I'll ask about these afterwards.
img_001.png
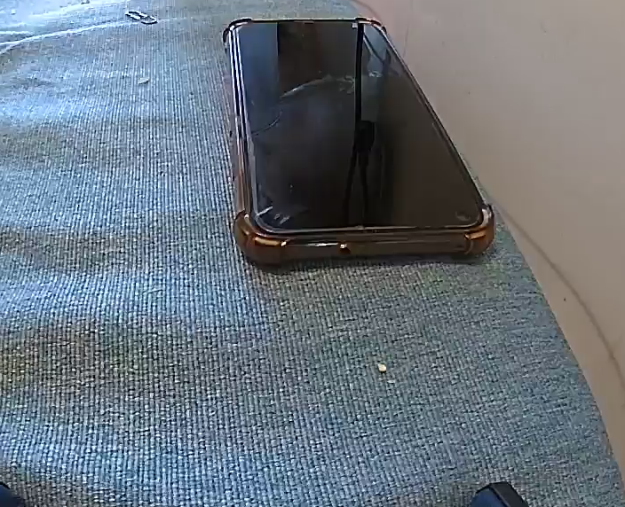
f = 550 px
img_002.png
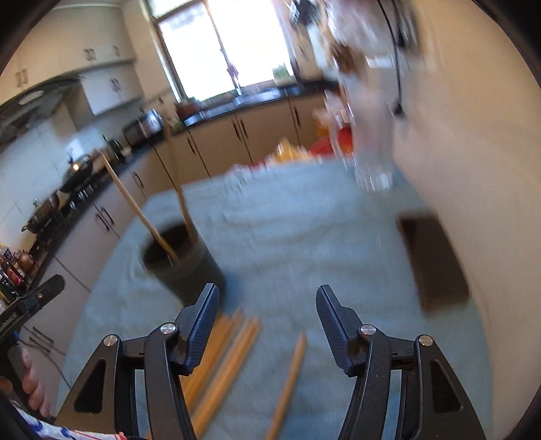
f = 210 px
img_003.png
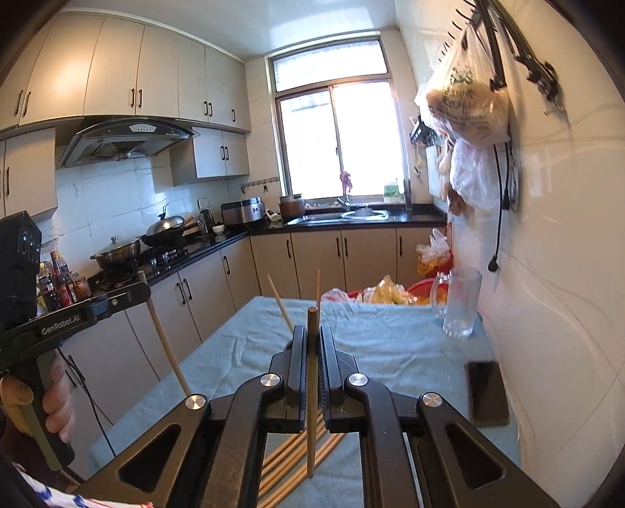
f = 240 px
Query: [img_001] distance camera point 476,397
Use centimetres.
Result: 12.8 cm
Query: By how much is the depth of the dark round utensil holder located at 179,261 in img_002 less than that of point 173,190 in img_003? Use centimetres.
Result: 147.0 cm
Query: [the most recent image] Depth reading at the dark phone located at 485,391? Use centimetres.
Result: 30.1 cm
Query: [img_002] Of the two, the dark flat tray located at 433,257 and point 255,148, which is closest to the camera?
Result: the dark flat tray located at 433,257
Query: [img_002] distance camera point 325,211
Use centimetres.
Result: 34.2 cm
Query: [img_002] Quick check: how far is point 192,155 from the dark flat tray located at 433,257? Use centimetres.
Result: 160.1 cm
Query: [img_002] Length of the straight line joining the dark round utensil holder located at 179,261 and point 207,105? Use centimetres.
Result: 196.3 cm
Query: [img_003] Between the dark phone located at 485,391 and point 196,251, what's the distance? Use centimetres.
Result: 156.1 cm
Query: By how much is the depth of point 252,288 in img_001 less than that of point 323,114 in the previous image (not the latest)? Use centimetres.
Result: 86.4 cm
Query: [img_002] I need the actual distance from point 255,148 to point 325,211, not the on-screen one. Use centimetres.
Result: 120.7 cm
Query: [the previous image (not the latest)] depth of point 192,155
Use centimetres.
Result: 145.0 cm
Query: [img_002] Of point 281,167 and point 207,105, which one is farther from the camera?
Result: point 207,105
